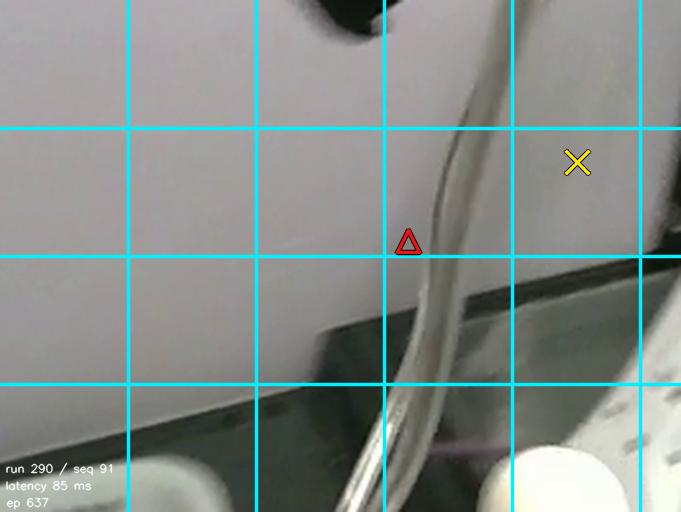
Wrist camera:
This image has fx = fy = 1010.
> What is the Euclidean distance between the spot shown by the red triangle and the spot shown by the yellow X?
roughly 13.9 cm
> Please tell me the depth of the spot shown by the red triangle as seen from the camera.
Close to 73.8 cm.
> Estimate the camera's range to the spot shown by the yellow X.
The depth is 74.4 cm.
